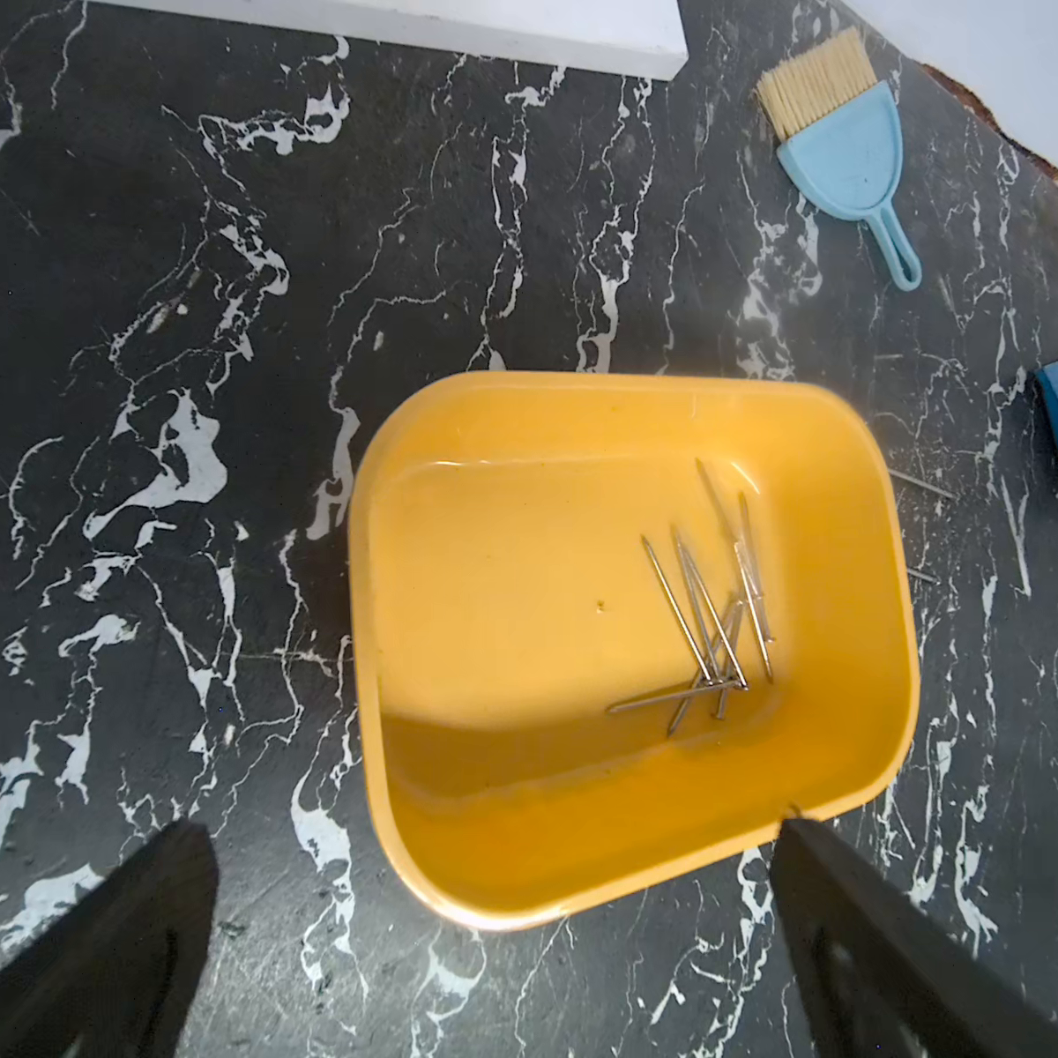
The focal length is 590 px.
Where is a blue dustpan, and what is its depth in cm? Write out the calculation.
Pixel: (842, 160)
Endpoints: (828, 115), (920, 265)
Apparent span = √((920 - 828)² + (265 - 115)²) = 176 px
Actual span ≈ 10.9 cm
Distance = focal length · actual span / apparent span = 590 · 10.9 / 176 = 36.5 cm
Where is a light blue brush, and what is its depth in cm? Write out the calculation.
Pixel: (824, 97)
Endpoints: (799, 56), (917, 286)
Apparent span = √((917 - 799)² + (286 - 56)²) = 259 px
Actual span ≈ 15.6 cm
Distance = focal length · actual span / apparent span = 590 · 15.6 / 259 = 35.5 cm
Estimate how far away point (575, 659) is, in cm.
26.6
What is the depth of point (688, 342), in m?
0.315
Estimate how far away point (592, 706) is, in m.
0.266
